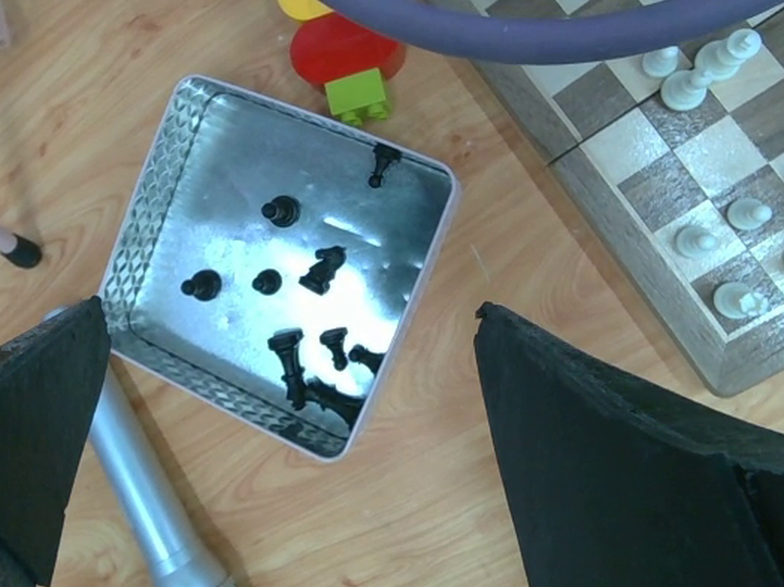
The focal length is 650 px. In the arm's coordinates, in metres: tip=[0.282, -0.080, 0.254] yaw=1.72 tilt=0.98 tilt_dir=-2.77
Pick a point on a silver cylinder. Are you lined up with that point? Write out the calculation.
Silver cylinder: at (138, 487)
Spot straight below the gripper: (408, 294)
Error right in the picture ≈ -0.167 m
Error up in the picture ≈ -0.123 m
Picture right, in the arm's axes = (cos(yaw), sin(yaw)) = (cos(1.72), sin(1.72)) = (-0.149, 0.989)
Picture up, in the arm's axes = (-sin(yaw), cos(yaw)) = (-0.989, -0.149)
Move = error right × picture right + error up × picture up = -0.167 × (-0.149, 0.989) + (-0.123) × (-0.989, -0.149) = (0.147, -0.147) m
Goal = tip + move = (0.282, -0.080) + (0.147, -0.147) = (0.429, -0.227) m
Distance to move = √(0.147² + (-0.147)²) = 0.208 m
Lined up (within 0.02 m)? 0.208 ≥ 0.02, so no
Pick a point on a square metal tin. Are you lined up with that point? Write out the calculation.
Square metal tin: at (145, 248)
Spot straight below the gripper: (408, 294)
Error right in the picture ≈ -0.175 m
Error up in the picture ≈ 0.025 m
Picture right, in the arm's axes = (cos(yaw), sin(yaw)) = (cos(1.72), sin(1.72)) = (-0.149, 0.989)
Picture up, in the arm's axes = (-sin(yaw), cos(yaw)) = (-0.989, -0.149)
Move = error right × picture right + error up × picture up = -0.175 × (-0.149, 0.989) + 0.025 × (-0.989, -0.149) = (0.001, -0.177) m
Goal = tip + move = (0.282, -0.080) + (0.001, -0.177) = (0.283, -0.257) m
Distance to move = √(0.001² + (-0.177)²) = 0.177 m
Lined up (within 0.02 m)? 0.177 ≥ 0.02, so no
